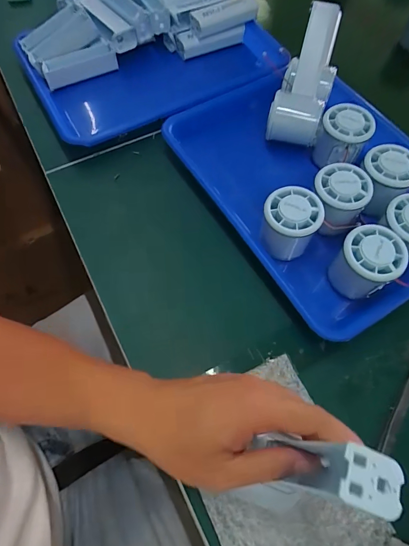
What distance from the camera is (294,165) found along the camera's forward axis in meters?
0.48

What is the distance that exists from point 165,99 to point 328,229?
0.38 meters

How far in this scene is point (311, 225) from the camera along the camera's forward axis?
345mm

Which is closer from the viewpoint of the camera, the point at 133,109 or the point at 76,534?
the point at 76,534

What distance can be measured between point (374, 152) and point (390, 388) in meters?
0.24

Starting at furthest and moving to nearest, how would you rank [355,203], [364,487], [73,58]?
[73,58]
[355,203]
[364,487]

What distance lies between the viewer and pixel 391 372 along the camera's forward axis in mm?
343

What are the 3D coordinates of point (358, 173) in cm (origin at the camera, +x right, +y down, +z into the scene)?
(15.9, -10.3, 37.2)

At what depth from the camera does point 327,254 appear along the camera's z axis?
399mm

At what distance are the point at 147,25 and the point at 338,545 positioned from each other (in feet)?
2.03

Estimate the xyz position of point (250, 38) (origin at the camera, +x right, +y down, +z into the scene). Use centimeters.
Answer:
(7.1, -35.9, 55.4)

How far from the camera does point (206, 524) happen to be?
28.6 centimetres

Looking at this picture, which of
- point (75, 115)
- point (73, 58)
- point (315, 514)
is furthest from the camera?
point (75, 115)

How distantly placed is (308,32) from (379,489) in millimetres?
451

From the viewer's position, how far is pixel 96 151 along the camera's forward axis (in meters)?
0.47

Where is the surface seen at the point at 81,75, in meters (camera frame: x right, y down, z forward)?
(-0.174, -0.280, 0.516)

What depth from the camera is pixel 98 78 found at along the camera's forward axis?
0.53 metres

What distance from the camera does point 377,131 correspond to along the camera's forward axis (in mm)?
405

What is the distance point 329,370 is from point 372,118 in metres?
0.28

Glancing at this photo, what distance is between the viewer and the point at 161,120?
0.46 metres

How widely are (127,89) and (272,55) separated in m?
0.23

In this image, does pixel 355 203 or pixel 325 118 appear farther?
pixel 325 118
